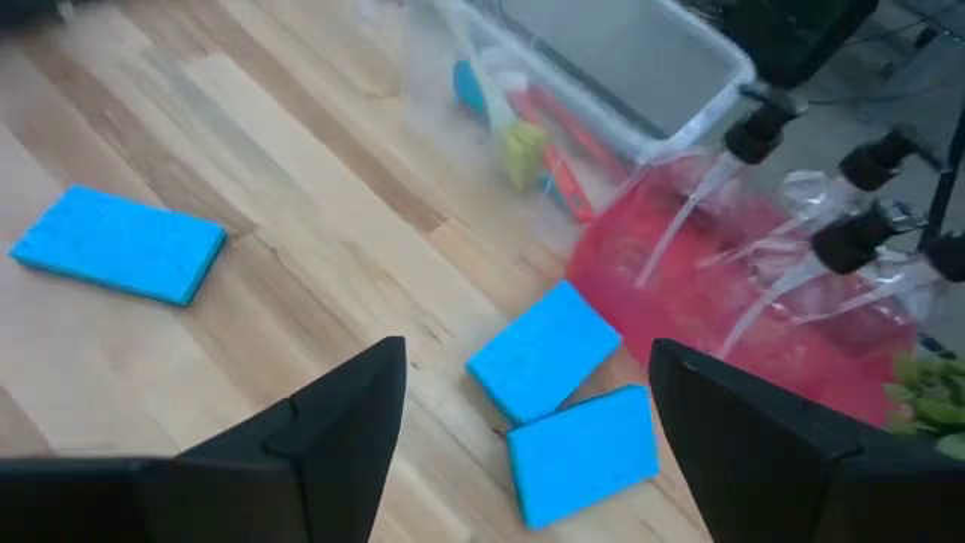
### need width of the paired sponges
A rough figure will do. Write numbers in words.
six centimetres

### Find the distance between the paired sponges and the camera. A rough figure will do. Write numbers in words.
thirty-four centimetres

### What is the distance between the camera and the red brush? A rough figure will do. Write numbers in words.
thirty-eight centimetres

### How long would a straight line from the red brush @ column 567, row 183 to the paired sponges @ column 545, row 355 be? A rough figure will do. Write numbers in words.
fourteen centimetres

